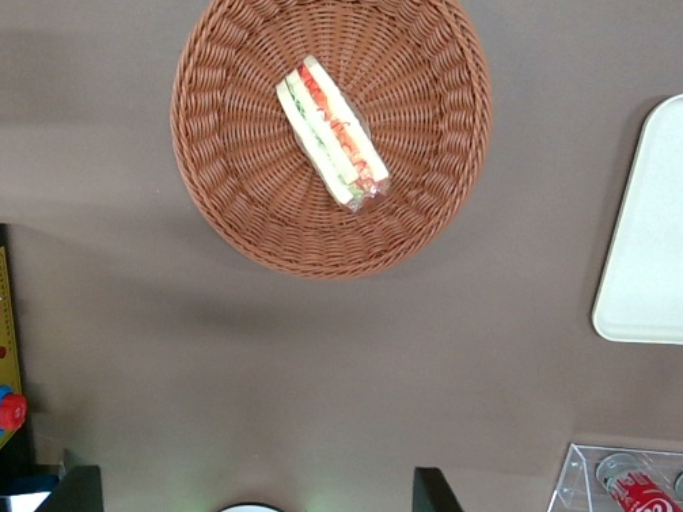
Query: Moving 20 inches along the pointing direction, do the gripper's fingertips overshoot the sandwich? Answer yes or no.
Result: Yes.
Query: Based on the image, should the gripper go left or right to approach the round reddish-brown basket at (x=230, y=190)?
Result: left
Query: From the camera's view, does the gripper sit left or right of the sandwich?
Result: left
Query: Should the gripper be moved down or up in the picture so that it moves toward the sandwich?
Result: up
